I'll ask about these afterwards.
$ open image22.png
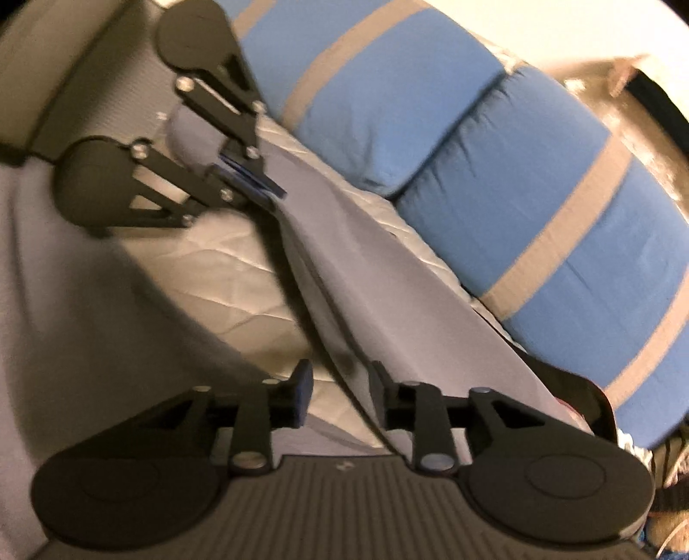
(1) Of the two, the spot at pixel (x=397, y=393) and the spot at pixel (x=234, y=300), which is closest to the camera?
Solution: spot at pixel (x=397, y=393)
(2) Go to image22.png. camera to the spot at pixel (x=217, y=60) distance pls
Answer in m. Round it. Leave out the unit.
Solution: 0.12
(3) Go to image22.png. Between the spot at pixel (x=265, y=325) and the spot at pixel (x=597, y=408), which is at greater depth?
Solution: spot at pixel (x=597, y=408)
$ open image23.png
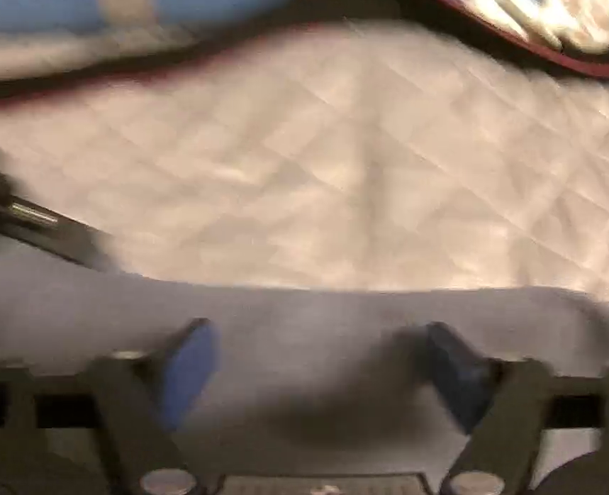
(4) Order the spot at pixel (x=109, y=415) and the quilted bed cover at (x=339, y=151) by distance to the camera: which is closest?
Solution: spot at pixel (x=109, y=415)
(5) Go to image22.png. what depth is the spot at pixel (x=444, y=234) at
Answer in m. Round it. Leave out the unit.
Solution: 0.38
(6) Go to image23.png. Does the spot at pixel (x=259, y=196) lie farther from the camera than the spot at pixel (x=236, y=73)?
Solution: No.
